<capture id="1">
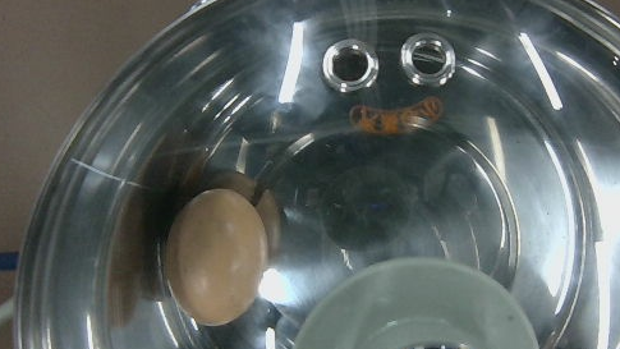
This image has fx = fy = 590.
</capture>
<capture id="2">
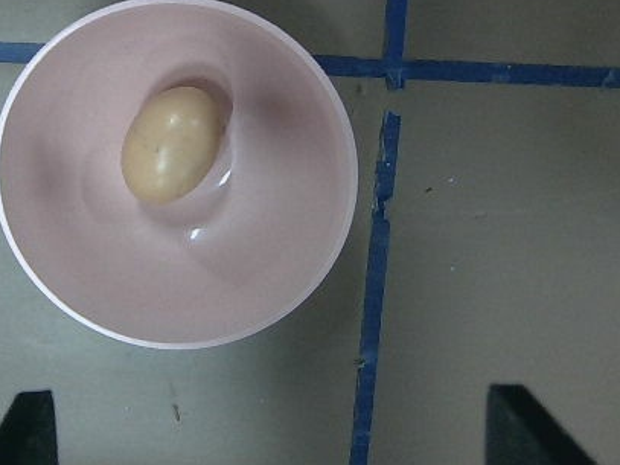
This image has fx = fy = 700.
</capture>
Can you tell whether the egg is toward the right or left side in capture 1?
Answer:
Left
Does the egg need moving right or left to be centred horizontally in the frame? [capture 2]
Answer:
Right
